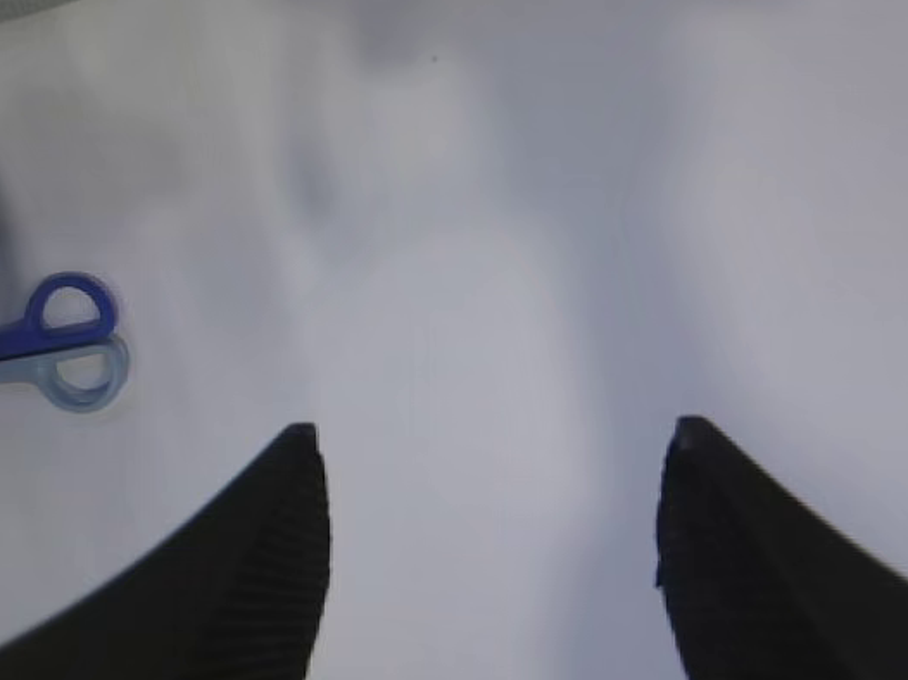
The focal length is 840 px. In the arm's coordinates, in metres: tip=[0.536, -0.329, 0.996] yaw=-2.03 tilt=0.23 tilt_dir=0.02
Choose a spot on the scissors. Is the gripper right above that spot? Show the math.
Scissors: pixel (44, 342)
Where the gripper would land: (534, 218)
Offset right in the picture ≈ -0.184 m
Offset up in the picture ≈ -0.050 m
Picture right, in the arm's axes = (cos(yaw), sin(yaw)) = (cos(-2.03), sin(-2.03)) = (-0.443, -0.896)
Picture up, in the arm's axes = (-sin(yaw), cos(yaw)) = (0.896, -0.443)
Move = offset right × picture right + offset up × picture up = -0.184 × (-0.443, -0.896) + (-0.050) × (0.896, -0.443) = (0.037, 0.187) m
New position = tip + move = (0.536, -0.329) + (0.037, 0.187) = (0.573, -0.142) m
Length of the move = √(0.037² + 0.187²) = 0.191 m
Lined up (within 0.02 m)? 0.191 ≥ 0.02, so no
